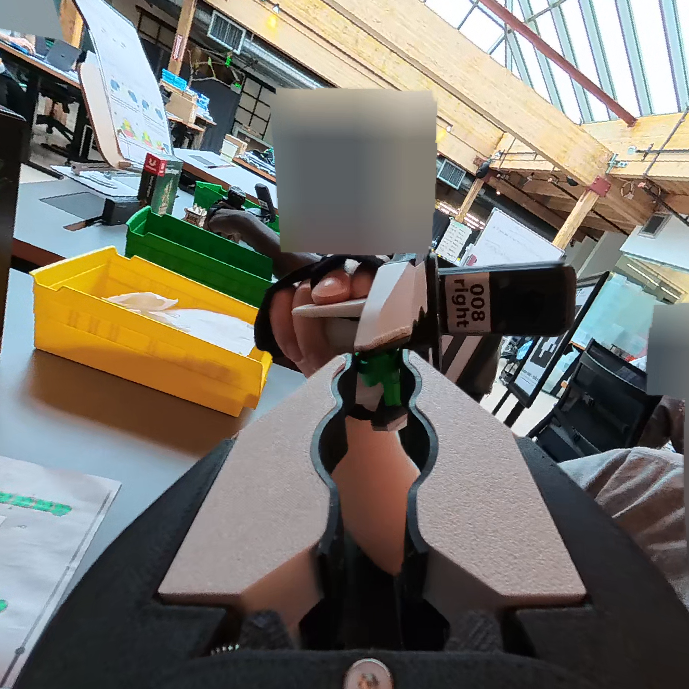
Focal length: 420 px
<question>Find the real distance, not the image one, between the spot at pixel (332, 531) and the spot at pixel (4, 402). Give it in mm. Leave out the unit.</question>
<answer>535</answer>
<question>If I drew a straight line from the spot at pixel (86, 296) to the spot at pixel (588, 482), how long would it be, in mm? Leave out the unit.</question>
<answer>600</answer>
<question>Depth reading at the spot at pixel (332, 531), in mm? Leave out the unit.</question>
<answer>71</answer>
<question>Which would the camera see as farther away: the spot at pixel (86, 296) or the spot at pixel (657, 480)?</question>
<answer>spot at pixel (86, 296)</answer>
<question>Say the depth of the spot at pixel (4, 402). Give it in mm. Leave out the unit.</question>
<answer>472</answer>
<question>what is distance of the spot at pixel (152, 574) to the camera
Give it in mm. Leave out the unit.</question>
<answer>66</answer>
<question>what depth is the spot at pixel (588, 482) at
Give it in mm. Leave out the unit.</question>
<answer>377</answer>
